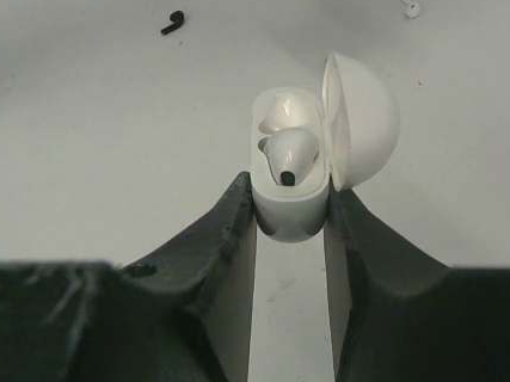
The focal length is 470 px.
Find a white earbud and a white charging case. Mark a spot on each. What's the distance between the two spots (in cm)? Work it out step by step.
White earbud: pixel (290, 149), depth: about 11.7 cm
White charging case: pixel (355, 122), depth: about 11.2 cm
Gap across the image: about 1.7 cm
Depth gap = 11.7 - 11.2 = 0.5 cm
Distance = sqrt(gap across the image^2 + depth gap^2) = sqrt(1.7^2 + 0.5^2) = 1.8 cm
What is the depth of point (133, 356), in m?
0.04
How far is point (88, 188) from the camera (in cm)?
36.5
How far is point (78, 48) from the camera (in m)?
0.47
